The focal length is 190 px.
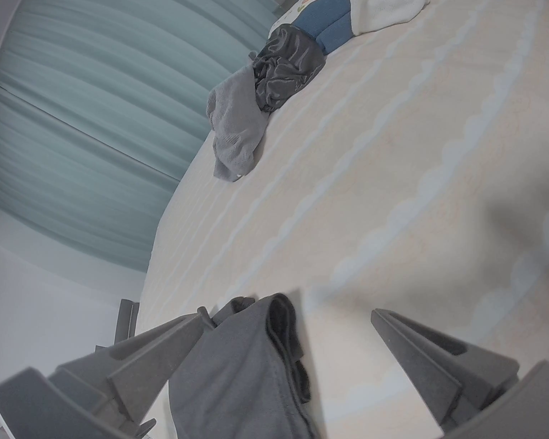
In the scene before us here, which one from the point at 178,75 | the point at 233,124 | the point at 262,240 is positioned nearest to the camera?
the point at 262,240

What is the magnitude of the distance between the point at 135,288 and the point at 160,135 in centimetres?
198.8

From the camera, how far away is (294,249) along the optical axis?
0.549ft

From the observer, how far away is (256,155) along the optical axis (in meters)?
0.32

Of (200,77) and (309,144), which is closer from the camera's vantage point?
(309,144)

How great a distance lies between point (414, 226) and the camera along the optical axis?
0.10 m

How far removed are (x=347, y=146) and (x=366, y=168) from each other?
3.7 cm

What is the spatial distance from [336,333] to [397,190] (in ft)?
0.35

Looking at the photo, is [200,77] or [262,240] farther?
[200,77]

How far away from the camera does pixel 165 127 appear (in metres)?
1.23

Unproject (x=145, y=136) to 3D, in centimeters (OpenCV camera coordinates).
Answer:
(-101.5, -64.6, 121.7)

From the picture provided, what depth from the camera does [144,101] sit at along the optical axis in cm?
104.9

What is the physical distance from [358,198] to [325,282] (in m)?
0.07

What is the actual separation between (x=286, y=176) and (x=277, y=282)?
12.4 centimetres

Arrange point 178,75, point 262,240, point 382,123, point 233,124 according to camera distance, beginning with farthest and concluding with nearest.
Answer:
point 178,75 → point 233,124 → point 262,240 → point 382,123

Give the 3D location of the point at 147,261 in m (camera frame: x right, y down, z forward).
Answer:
(-1.630, 0.522, 2.089)

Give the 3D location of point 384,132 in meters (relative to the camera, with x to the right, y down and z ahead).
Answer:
(0.094, -0.075, 0.135)

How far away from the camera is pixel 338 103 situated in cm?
19.9

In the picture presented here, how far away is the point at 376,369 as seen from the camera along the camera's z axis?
7.9cm

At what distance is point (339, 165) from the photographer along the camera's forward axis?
6.40 inches

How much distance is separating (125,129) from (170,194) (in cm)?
69.1

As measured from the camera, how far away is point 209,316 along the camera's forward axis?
220 mm

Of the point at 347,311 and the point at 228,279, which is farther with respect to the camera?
the point at 228,279
